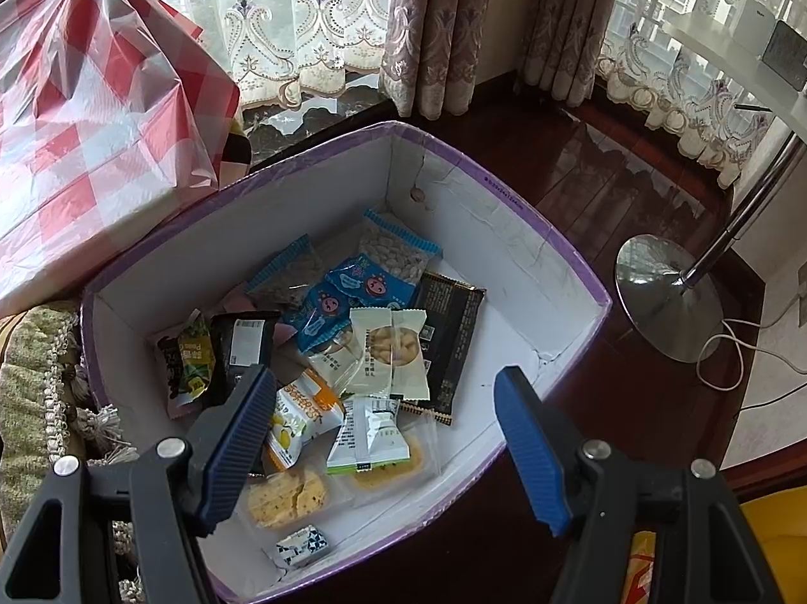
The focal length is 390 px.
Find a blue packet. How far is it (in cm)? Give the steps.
Position in the image: (324, 313)
Edges: (296, 332), (344, 294)
Span in pixels = √((344 − 296)² + (332 − 294)²) = 61 px
Real span ≈ 5.2 cm
Distance = focal length × real span ÷ span in pixels = 390 × 5.2 ÷ 61 = 33.2 cm
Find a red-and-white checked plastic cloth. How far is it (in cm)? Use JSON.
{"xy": [66, 127], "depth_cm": 28.9}
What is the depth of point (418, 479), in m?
0.264
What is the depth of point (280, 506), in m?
0.241
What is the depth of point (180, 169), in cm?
24.7
